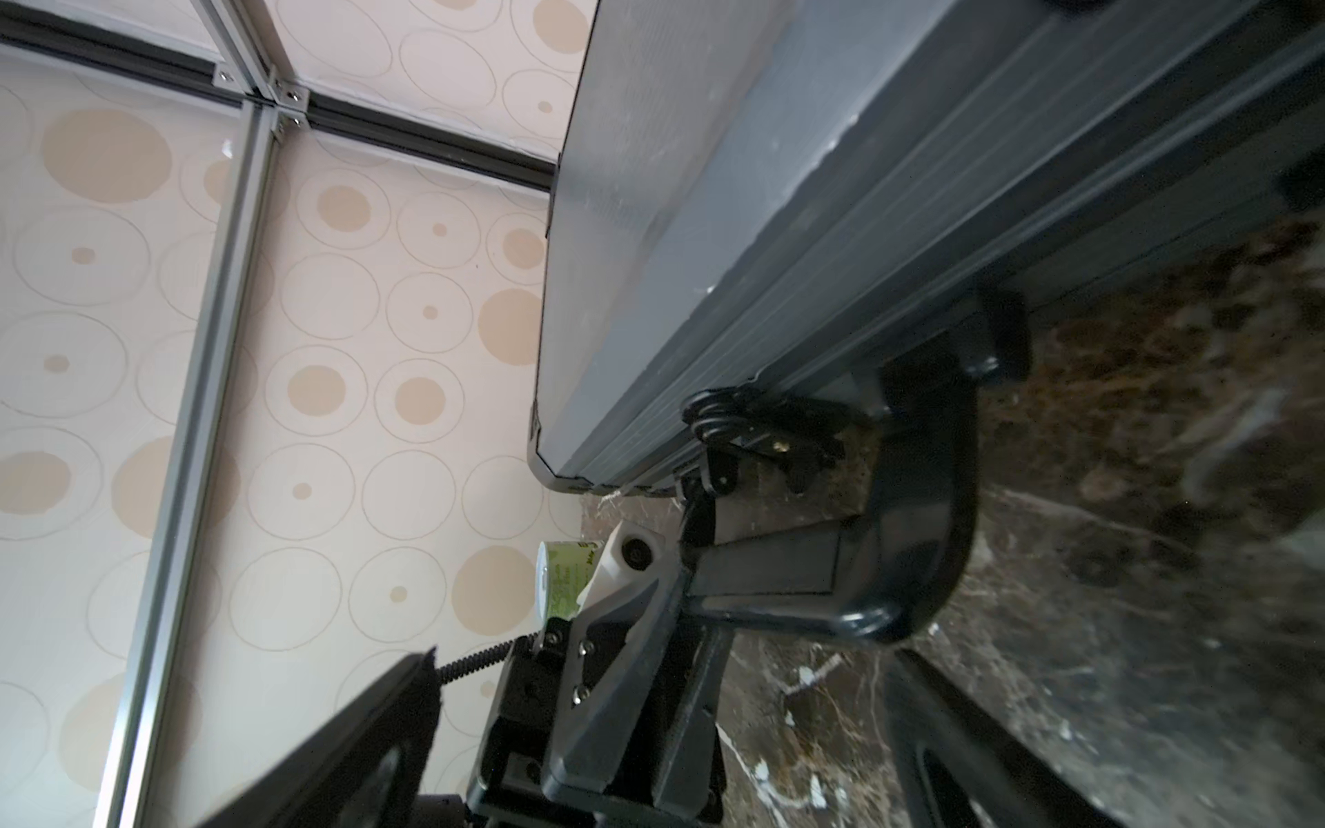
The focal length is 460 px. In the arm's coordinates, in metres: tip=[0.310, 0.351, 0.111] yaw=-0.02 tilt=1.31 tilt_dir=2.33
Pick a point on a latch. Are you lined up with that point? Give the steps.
Latch: at (724, 422)
Spot straight below the gripper: (993, 649)
Gap right in the image ≈ -0.015 m
Gap up in the image ≈ 0.057 m
Image right, in the arm's axes = (cos(yaw), sin(yaw)) = (cos(-0.02), sin(-0.02)) = (1.000, -0.020)
Image up, in the arm's axes = (-sin(yaw), cos(yaw)) = (0.020, 1.000)
Move = gap right × image right + gap up × image up = -0.015 × (1.000, -0.020) + 0.057 × (0.020, 1.000) = (-0.014, 0.057) m
Goal = tip + move = (0.310, 0.351) + (-0.014, 0.057) = (0.296, 0.408) m
Length of the move = √((-0.014)² + 0.057²) = 0.059 m
Lined up (within 0.02 m)? 0.059 ≥ 0.02, so no
